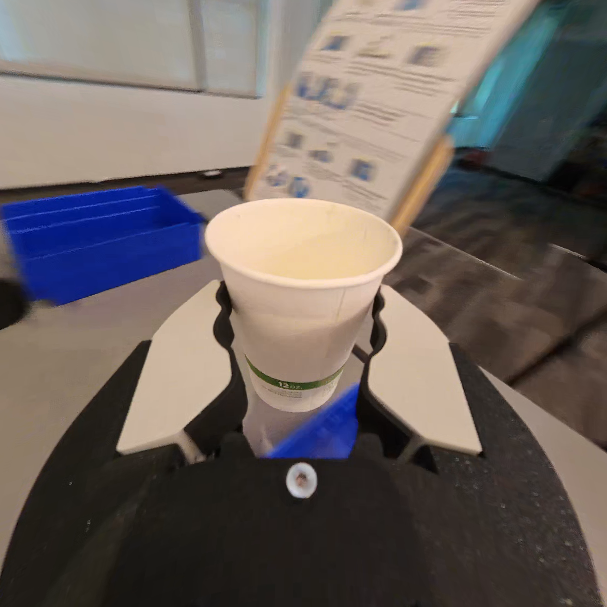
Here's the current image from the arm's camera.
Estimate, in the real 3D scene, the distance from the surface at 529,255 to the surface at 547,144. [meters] about 3.40 metres
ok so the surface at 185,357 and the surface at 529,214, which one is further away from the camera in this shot the surface at 529,214
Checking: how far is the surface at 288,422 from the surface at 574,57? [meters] about 6.72 metres
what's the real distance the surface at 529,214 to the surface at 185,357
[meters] about 5.14 metres
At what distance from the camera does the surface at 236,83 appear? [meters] about 2.75 metres
